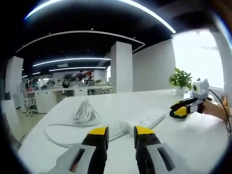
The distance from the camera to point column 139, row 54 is 3.39m.
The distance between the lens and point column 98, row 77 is 4.96m.
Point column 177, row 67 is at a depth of 1.82m.
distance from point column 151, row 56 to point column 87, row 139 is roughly 3.33m
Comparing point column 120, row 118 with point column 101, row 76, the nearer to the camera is point column 120, row 118.
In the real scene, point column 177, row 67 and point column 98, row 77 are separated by 4.53m, point to point.
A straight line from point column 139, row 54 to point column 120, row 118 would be 3.75m long.
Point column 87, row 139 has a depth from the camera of 0.07m.
